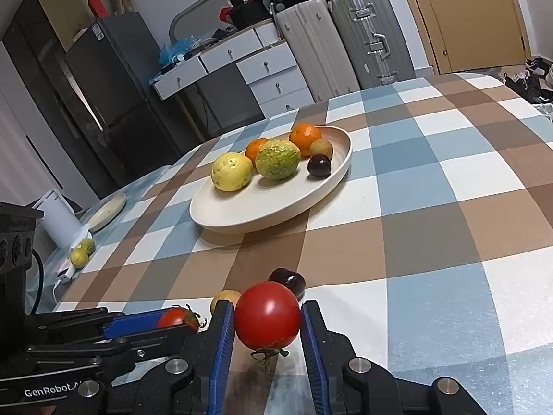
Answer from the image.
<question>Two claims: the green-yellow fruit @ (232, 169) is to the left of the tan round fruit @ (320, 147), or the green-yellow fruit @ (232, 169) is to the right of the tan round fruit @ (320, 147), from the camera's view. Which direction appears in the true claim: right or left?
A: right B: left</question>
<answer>B</answer>
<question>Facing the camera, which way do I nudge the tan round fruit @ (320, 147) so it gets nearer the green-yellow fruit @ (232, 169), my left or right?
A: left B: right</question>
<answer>B</answer>
